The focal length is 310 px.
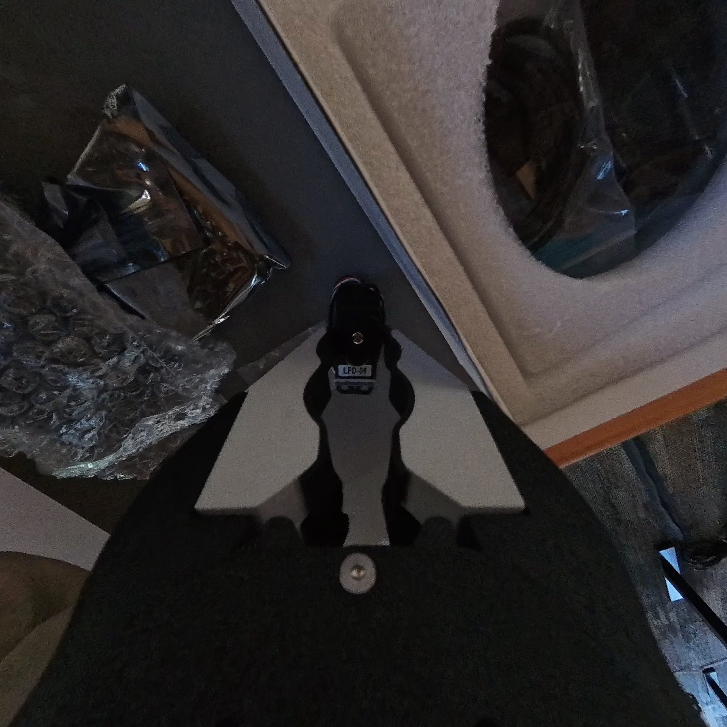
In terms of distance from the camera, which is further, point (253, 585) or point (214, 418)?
point (214, 418)

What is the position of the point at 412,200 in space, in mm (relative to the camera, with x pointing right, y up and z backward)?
(13, 44, -82)

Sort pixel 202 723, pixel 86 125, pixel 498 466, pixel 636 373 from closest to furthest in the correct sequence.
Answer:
pixel 202 723, pixel 498 466, pixel 636 373, pixel 86 125

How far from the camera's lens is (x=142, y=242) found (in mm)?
128

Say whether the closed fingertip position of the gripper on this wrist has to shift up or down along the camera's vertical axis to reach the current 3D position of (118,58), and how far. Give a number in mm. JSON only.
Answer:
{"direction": "up", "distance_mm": 107}

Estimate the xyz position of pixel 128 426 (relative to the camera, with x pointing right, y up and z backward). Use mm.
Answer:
(-109, -29, -141)

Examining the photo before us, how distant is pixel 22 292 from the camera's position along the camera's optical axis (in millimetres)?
110

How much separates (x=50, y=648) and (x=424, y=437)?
24.6 centimetres

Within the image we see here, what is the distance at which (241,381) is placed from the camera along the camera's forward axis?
189mm

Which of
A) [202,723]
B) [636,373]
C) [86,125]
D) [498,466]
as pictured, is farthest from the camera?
[86,125]

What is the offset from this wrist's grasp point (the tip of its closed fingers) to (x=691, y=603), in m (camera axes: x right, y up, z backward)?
(1.552, -1.150, -1.291)

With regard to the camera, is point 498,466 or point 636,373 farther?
point 636,373

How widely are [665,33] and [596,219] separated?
0.144ft

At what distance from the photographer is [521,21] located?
7.1 cm

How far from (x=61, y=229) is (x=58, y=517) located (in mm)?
237

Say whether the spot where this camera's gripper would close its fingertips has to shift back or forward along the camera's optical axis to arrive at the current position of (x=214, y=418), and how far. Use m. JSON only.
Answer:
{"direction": "back", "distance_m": 0.067}

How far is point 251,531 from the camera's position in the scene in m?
0.06

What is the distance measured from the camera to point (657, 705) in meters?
0.04

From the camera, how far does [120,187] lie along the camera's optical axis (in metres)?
0.12

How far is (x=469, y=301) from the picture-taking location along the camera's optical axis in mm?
94

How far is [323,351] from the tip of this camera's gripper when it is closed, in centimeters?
3.9

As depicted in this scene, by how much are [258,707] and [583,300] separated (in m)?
0.12

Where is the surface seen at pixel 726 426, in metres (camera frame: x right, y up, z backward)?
(1.432, -0.248, -1.202)

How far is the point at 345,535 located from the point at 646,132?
0.951 feet

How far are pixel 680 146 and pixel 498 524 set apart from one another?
0.409ft

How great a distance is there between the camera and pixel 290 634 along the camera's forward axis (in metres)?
0.04

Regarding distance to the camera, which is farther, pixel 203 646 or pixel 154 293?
pixel 154 293
